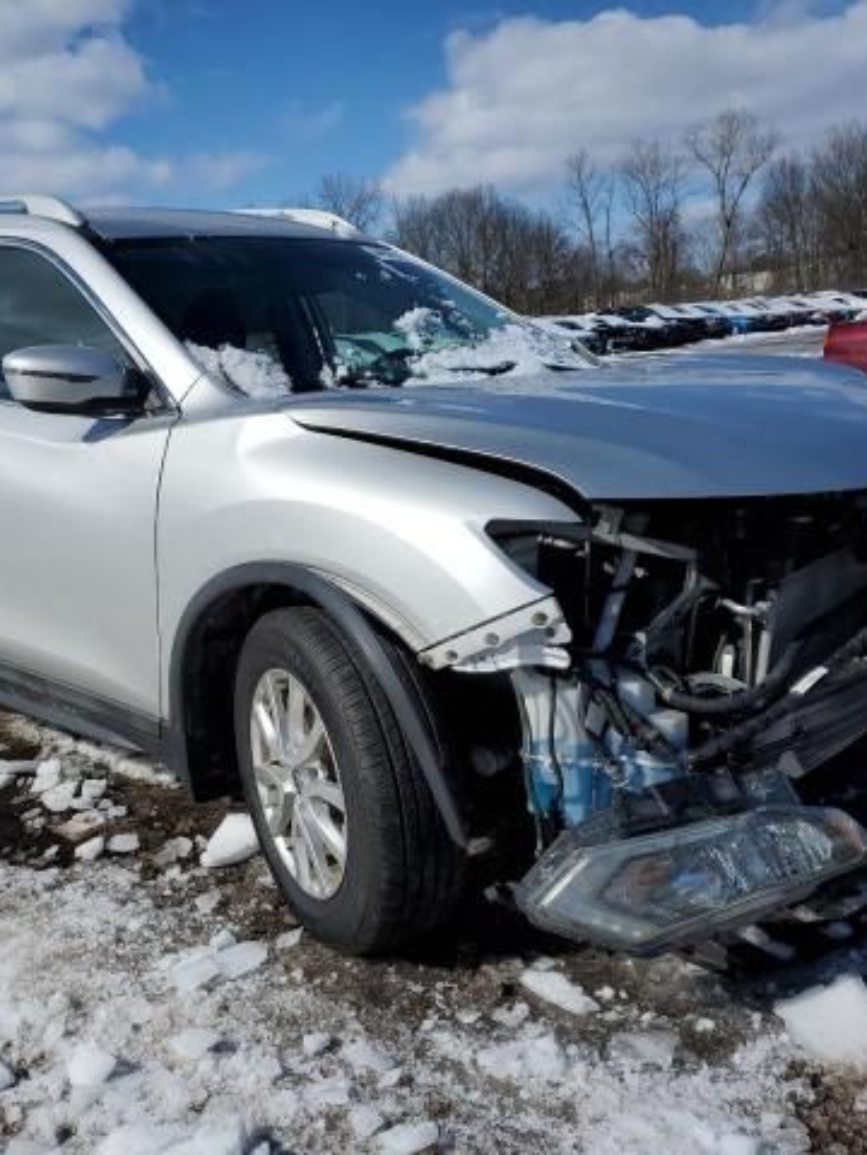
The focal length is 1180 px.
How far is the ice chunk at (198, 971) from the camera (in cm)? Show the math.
Endpoints: (172, 985), (218, 959)
Physical size ≈ 12.3 cm
Size in pixels = √((218 − 172)² + (985 − 959)²) = 53 px
Depth = focal length × physical size / size in pixels = 1180 × 12.3 / 53 = 273.8 cm
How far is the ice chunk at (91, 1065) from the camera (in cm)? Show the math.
Endpoints: (65, 1064), (117, 1064)
Physical size ≈ 10.4 cm
Size in pixels = 117 − 65 = 52 px
Depth = focal length × physical size / size in pixels = 1180 × 10.4 / 52 = 236.0 cm
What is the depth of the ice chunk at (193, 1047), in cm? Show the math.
Endpoints: (172, 1054), (220, 1033)
Physical size ≈ 11.0 cm
Size in pixels = √((220 − 172)² + (1054 − 1033)²) = 52 px
Depth = focal length × physical size / size in pixels = 1180 × 11.0 / 52 = 249.6 cm
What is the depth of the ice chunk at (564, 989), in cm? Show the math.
Endpoints: (522, 972), (598, 1010)
Physical size ≈ 18.6 cm
Size in pixels = √((598 − 522)² + (1010 − 972)²) = 85 px
Depth = focal length × physical size / size in pixels = 1180 × 18.6 / 85 = 258.2 cm
